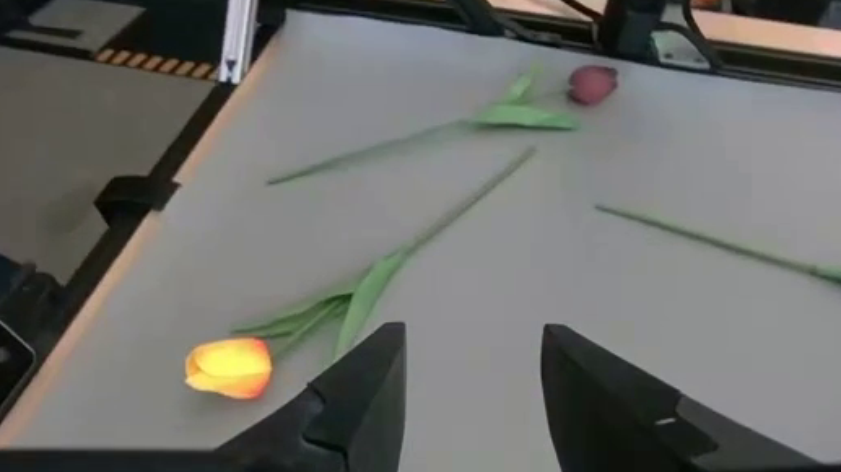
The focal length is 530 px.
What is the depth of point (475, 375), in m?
0.31
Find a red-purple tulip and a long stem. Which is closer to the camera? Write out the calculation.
Red-purple tulip: at (594, 83), depth: about 47.4 cm
Long stem: at (783, 261), depth: about 38.1 cm
Depths: 38.1 < 47.4
Closer to the camera: long stem
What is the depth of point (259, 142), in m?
0.42
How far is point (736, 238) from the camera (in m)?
0.39
